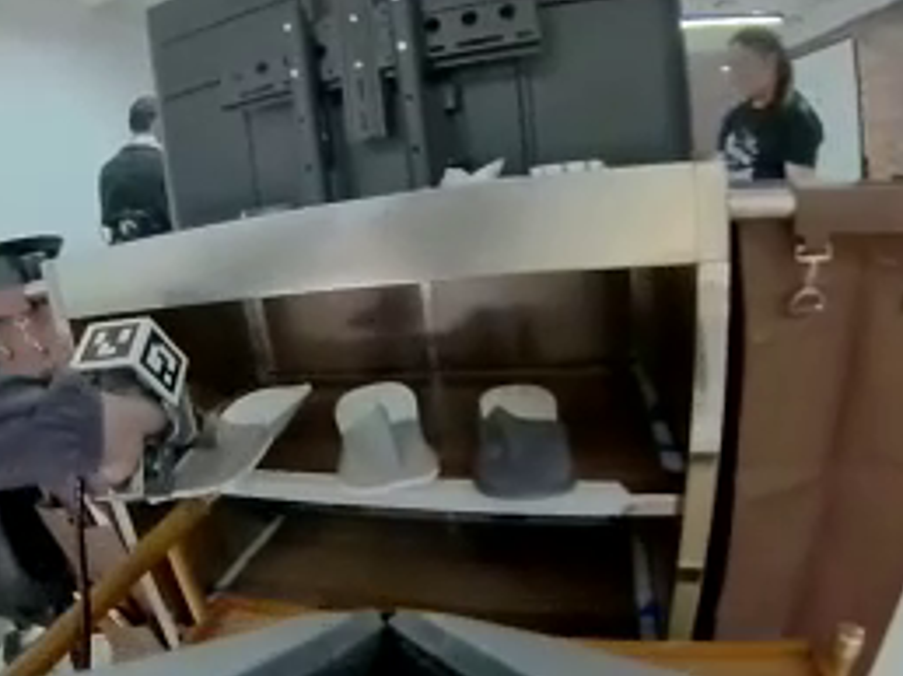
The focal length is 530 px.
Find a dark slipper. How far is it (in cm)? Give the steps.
Location: (526, 443)
Opposite edges: (477, 443), (568, 443)
Span in pixels = 568 − 477 = 91 px
Physical span ≈ 9.7 cm
Depth = focal length × physical span ÷ span in pixels = 530 × 9.7 ÷ 91 = 56.5 cm
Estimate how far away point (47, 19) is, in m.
2.419
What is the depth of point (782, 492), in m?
0.445
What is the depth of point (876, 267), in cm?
35.3
